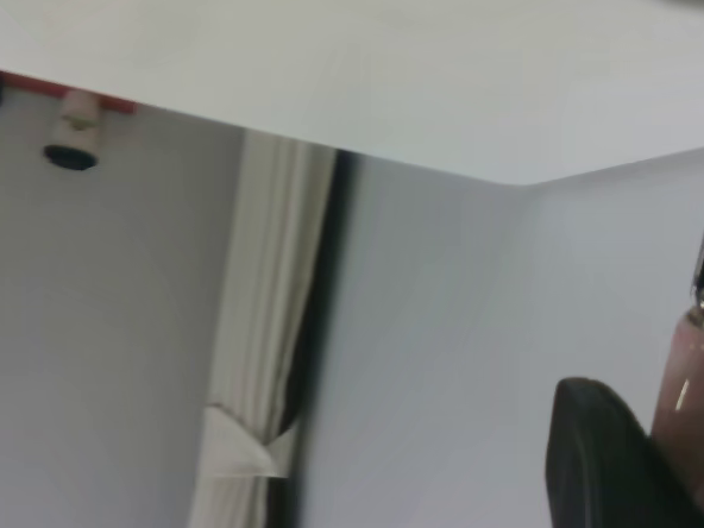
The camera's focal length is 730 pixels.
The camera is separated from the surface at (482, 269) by 70.2 cm.
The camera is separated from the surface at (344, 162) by 111.1 cm.
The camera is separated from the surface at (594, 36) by 32.2 cm.
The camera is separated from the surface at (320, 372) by 106.5 cm.
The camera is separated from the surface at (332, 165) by 104.5 cm.
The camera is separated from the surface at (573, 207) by 58.7 cm.
